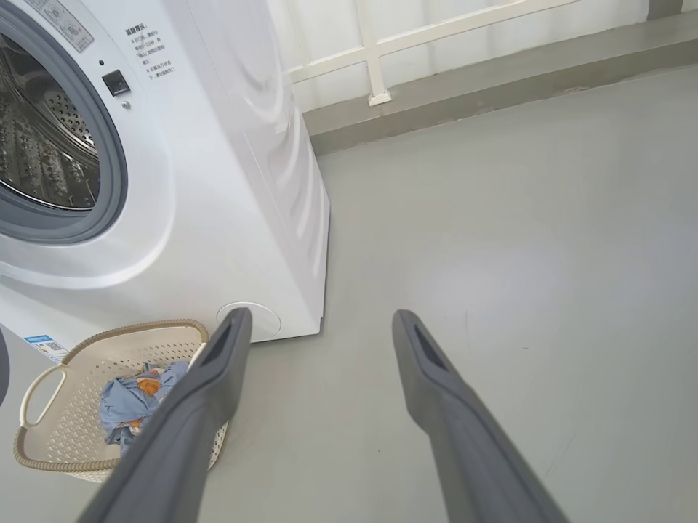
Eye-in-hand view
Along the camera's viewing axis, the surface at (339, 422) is 503 millimeters out.
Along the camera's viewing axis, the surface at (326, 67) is 1098 millimeters out.
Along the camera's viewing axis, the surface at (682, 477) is 376 millimeters out.
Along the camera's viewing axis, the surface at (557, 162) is 813 millimeters out.
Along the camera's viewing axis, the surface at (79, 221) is 466 millimeters out.
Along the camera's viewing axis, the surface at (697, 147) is 731 millimeters out.
